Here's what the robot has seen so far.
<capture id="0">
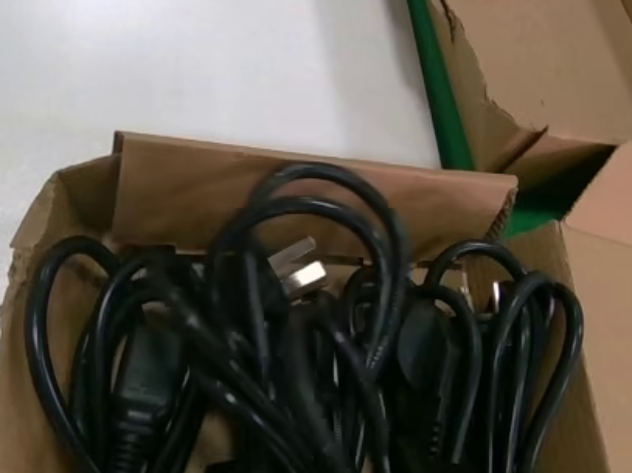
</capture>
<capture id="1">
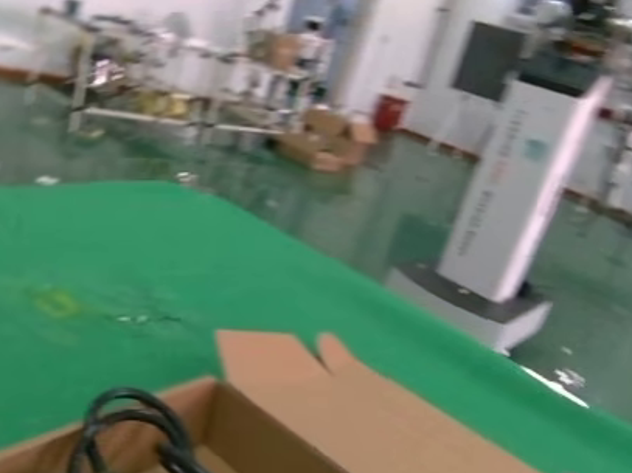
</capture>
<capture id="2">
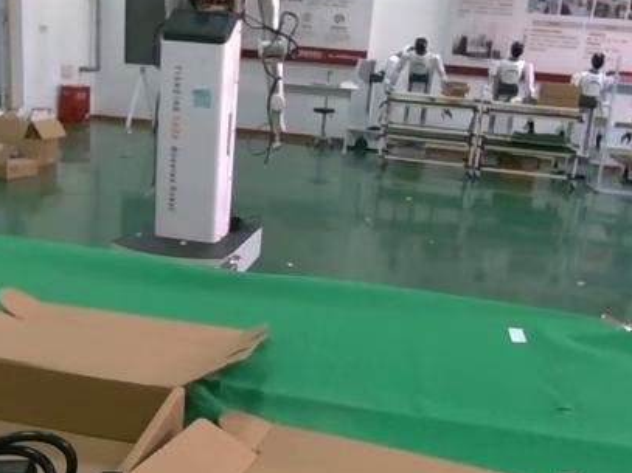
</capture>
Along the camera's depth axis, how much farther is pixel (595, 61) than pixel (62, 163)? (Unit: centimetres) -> 91.2 centimetres.
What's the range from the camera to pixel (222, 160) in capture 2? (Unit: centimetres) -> 258.9 centimetres.
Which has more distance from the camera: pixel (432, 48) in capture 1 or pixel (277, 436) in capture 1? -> Pixel (432, 48) in capture 1.
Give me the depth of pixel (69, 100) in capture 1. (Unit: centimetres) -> 479.1 centimetres.
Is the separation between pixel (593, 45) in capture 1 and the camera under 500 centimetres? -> Yes.
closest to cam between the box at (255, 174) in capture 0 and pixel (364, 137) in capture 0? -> The box at (255, 174) in capture 0.
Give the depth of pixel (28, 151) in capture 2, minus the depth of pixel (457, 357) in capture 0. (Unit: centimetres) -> 472.4 centimetres.
